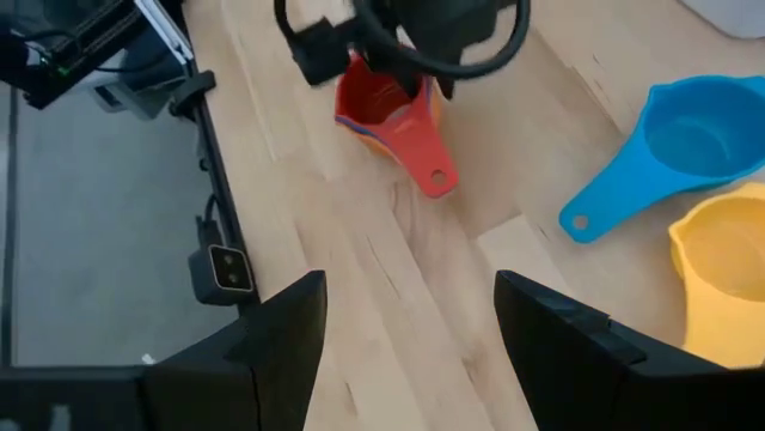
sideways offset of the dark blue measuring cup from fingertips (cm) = 20.7 right
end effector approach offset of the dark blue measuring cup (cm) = 17.0
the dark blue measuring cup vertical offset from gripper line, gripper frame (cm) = 0.8 up
